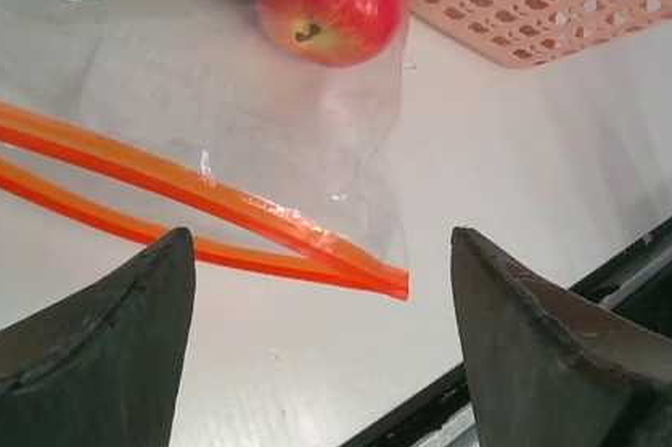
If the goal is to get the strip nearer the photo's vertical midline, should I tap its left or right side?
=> left
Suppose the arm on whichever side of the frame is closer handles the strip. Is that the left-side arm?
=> yes
